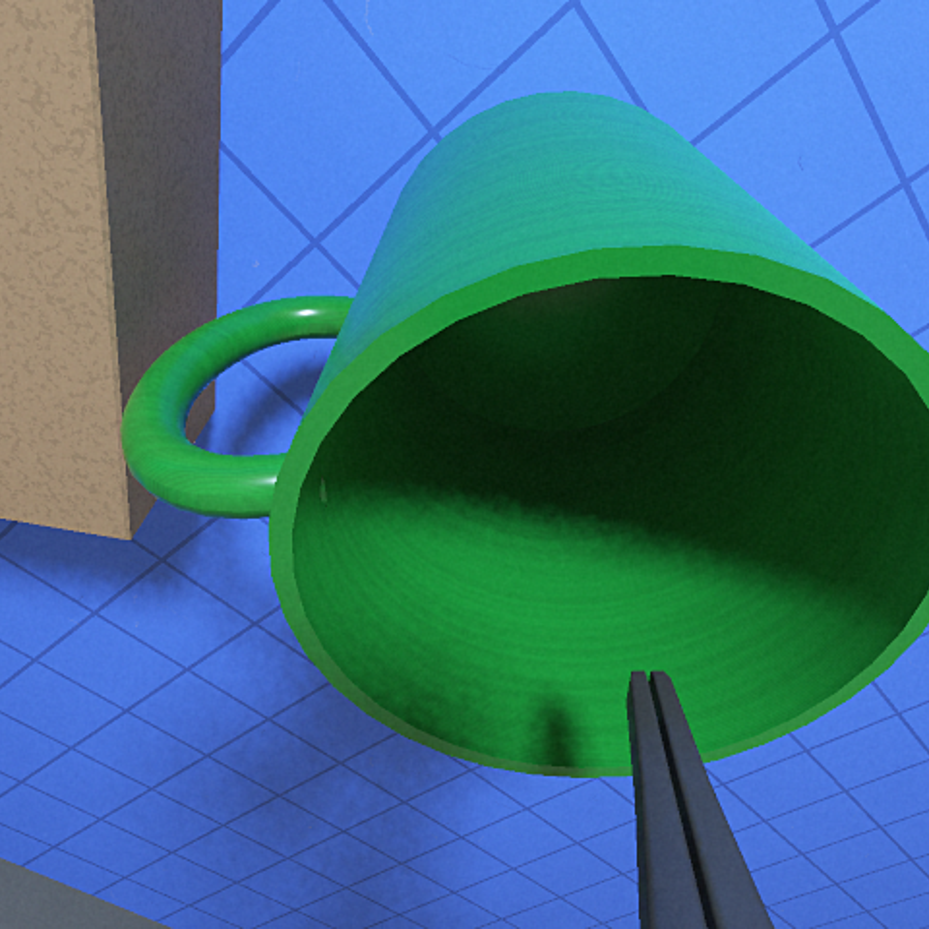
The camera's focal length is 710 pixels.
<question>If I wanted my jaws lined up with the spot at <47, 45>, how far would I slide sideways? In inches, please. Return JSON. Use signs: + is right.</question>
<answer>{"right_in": -3.3}</answer>
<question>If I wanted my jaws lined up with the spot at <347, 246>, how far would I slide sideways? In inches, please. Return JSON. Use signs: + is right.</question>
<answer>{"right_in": -2.2}</answer>
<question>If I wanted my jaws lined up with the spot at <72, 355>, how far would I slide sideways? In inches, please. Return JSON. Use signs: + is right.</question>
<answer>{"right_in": -3.8}</answer>
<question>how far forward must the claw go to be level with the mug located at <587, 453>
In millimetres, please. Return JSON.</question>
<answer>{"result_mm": 104}</answer>
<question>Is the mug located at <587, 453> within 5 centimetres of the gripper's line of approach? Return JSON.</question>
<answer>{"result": true}</answer>
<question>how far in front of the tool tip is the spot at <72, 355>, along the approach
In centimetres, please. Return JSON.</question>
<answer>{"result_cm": 6.3}</answer>
